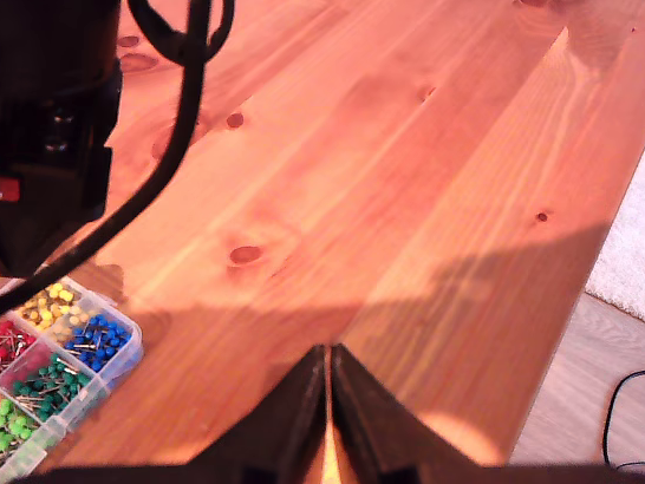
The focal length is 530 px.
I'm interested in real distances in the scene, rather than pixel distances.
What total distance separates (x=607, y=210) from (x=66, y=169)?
28.8cm

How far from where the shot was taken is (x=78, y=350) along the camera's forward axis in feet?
0.75

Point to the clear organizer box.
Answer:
(19, 380)

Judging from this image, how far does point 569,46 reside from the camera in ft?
1.33

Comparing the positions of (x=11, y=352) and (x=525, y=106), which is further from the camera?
(x=525, y=106)

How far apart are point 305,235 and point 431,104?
0.14 metres

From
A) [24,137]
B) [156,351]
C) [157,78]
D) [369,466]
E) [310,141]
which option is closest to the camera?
[369,466]

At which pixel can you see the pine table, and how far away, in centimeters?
[396, 190], 30.8 centimeters

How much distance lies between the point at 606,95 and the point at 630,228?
3.406ft

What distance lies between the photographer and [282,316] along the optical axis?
0.834ft

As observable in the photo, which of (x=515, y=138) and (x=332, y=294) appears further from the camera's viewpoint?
(x=515, y=138)

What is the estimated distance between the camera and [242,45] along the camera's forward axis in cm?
37.9

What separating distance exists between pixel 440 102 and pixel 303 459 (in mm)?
305

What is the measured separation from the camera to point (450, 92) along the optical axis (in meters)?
0.36

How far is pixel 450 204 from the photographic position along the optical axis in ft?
1.00

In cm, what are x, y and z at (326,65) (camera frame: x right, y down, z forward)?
(0.3, -12.2, 37.2)

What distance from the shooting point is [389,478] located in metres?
0.07

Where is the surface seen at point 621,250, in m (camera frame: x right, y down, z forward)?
(0.674, 0.020, 1.228)

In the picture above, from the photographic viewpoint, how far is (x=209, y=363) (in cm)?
23.8
